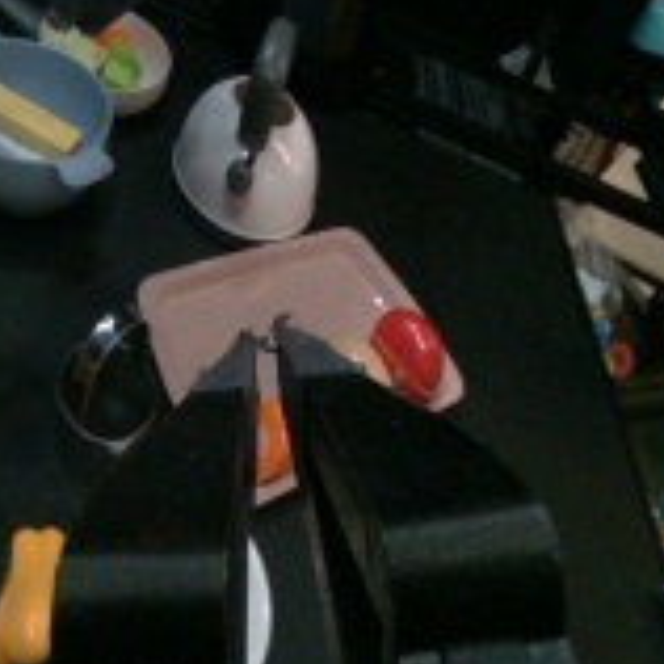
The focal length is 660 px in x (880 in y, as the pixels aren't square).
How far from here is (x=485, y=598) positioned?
2.98 inches

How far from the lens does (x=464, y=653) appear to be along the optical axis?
0.249 feet

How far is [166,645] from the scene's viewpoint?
0.071 m

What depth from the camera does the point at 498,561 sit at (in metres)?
0.076

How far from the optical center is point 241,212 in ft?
1.638

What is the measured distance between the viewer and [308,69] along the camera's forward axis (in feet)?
2.169

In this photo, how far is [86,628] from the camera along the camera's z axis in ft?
0.230

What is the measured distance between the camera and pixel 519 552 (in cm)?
7.7

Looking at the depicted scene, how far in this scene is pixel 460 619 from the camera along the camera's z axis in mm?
75
